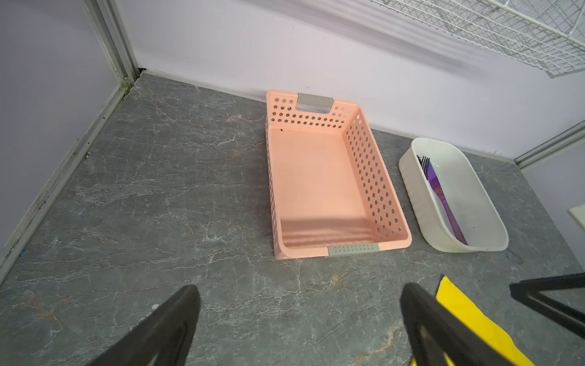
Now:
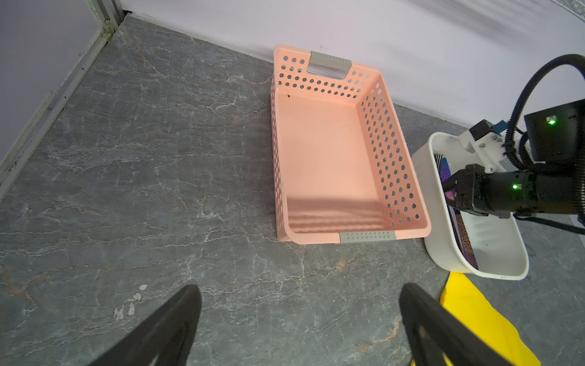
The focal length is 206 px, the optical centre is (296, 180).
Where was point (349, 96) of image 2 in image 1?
[335, 127]
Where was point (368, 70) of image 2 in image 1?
[349, 105]
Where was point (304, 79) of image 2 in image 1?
[294, 115]
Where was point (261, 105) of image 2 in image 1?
[257, 139]
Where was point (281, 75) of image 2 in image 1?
[274, 113]
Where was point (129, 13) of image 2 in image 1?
[144, 70]
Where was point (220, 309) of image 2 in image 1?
[224, 325]
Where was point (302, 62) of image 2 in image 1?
[291, 102]
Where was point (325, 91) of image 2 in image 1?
[313, 123]
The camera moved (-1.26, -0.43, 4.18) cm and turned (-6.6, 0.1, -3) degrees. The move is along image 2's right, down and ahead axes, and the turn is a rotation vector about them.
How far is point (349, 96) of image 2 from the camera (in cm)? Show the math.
Same point in image 1: (335, 127)
Lens distortion: small
With the camera's turn undone = (335, 127) rotated by (6.6, -0.1, 3) degrees = (340, 103)
Disparity in x = 340 - 349 = -9 px, too small to triangulate
Depth by eye ≈ 43.0 cm
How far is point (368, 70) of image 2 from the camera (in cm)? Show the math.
Same point in image 1: (349, 105)
Lens distortion: small, but non-square pixels can throw off triangulation
Depth by eye ≈ 38.5 cm
